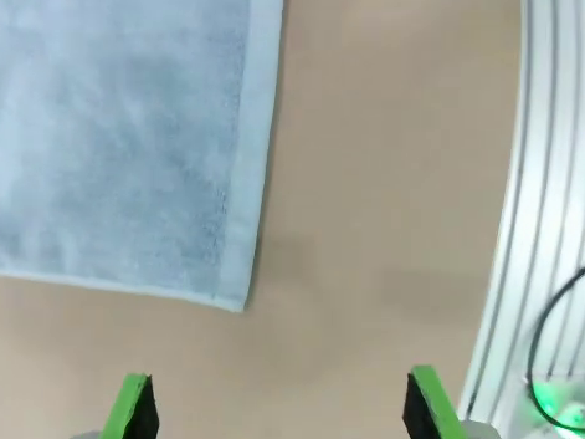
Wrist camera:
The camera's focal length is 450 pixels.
The distance between the lens and the towel located at <71, 113> is 25 cm.
Seen from the camera, the spot at <16, 105> lies at a depth of 25 cm.
The camera sees the spot at <206, 10> at a depth of 24 cm.
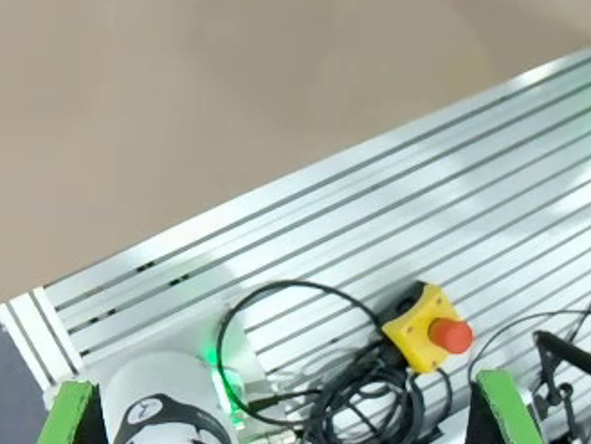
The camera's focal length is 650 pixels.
The distance between the lens and the yellow stop button located at <429, 327> is 72 cm.
Seen from the camera, the spot at <319, 253> lies at a depth of 75 cm.
The camera sees the spot at <481, 358> at a depth of 83 cm.
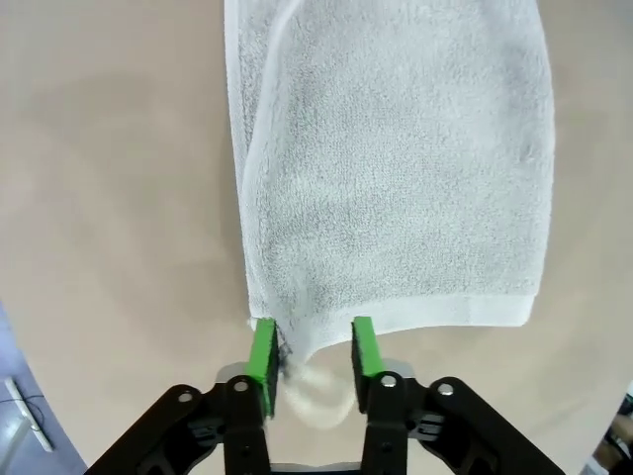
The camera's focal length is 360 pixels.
The distance between the lens and the towel located at <396, 178> is 18 cm.
Seen from the camera, the spot at <218, 305> lies at a depth of 19 cm.
The camera sees the spot at <591, 395> at a depth of 28 cm.
